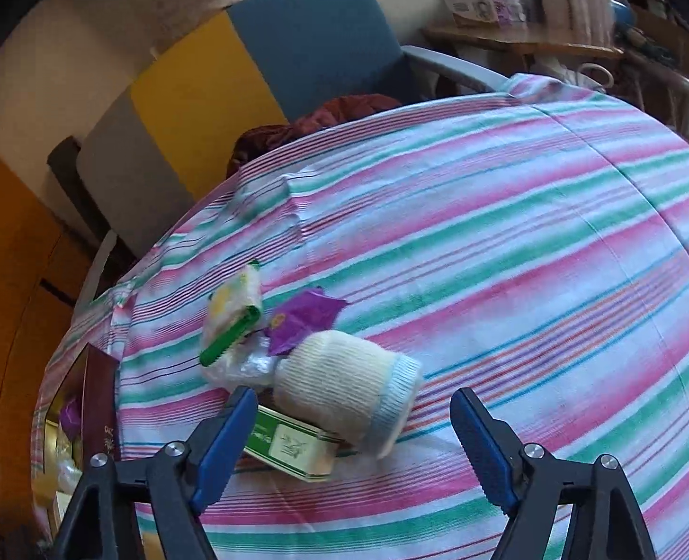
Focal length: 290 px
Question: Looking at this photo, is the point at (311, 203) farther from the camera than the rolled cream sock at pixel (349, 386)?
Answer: yes

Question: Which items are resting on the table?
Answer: Cream knitted item, green-and-white box, purple wrapper, green-and-white packet, open dark red box

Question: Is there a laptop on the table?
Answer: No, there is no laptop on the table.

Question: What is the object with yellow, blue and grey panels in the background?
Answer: A chair

